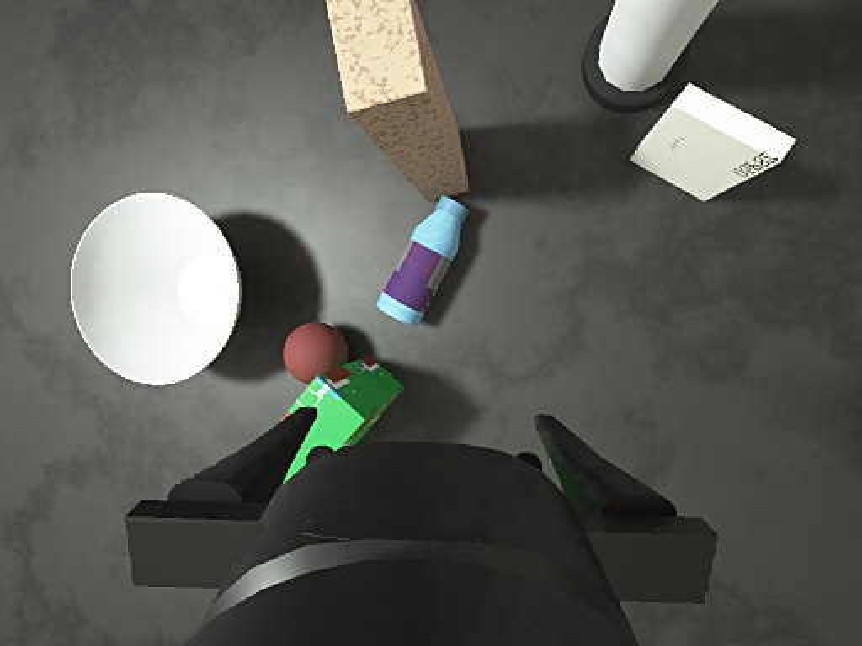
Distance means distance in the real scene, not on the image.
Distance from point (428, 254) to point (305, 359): 15 centimeters
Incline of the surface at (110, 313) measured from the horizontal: 59 degrees
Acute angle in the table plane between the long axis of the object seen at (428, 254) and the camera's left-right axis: 62 degrees
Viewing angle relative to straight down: 11 degrees
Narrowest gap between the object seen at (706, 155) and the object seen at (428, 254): 16 centimeters
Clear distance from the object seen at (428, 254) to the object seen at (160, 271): 13 centimeters
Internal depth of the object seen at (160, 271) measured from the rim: 8 centimeters
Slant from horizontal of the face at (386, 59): 0 degrees
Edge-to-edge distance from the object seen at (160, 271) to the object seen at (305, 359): 5 centimeters
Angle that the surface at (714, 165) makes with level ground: 90 degrees
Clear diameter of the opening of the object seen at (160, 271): 18 centimeters
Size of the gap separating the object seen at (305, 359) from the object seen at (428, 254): 5 centimeters
